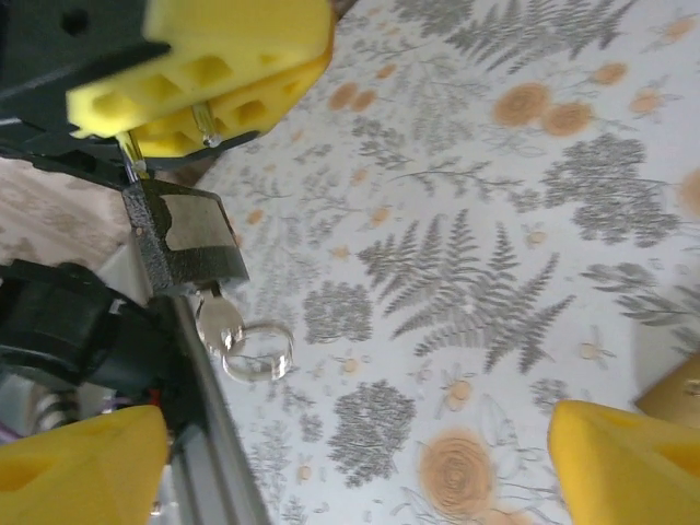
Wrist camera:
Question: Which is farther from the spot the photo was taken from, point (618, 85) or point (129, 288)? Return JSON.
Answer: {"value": "point (129, 288)"}

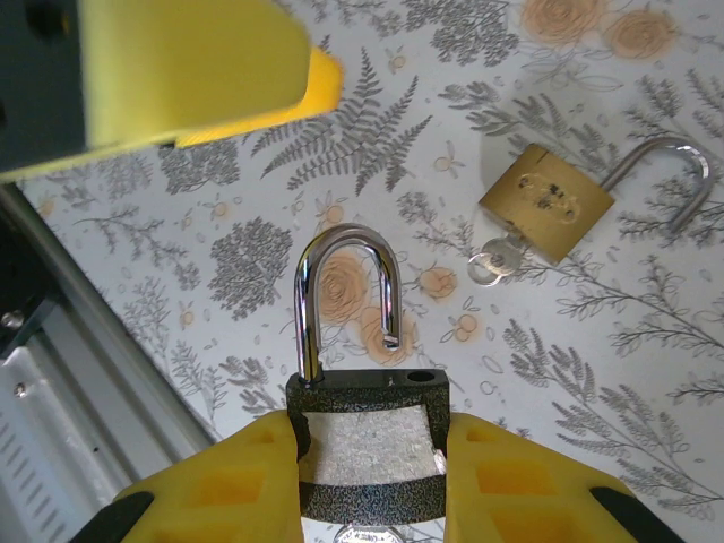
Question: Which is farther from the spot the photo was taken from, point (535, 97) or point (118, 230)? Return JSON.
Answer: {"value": "point (118, 230)"}

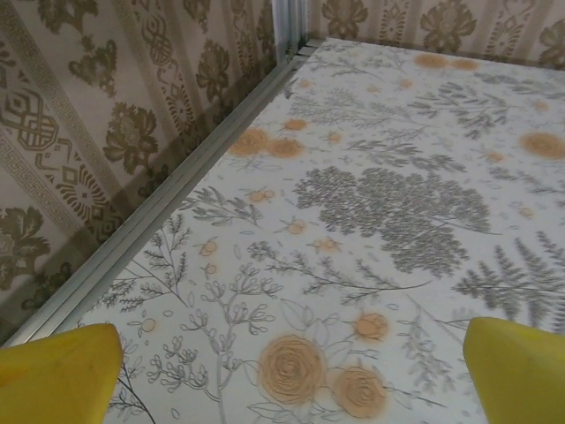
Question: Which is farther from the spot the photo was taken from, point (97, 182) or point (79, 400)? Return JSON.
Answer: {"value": "point (97, 182)"}

